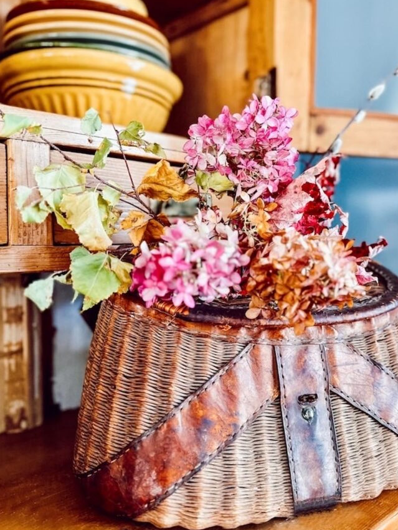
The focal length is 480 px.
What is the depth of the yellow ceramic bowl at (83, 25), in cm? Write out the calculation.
Edge pixels: (3, 28), (163, 35)
Actual size ≈ 23.9 cm
Apparent size = √((163 − 3)² + (35 − 28)²) = 160 px
Distance from the camera = focal length × actual size ÷ apparent size = 480 × 23.9 ÷ 160 = 71.7 cm
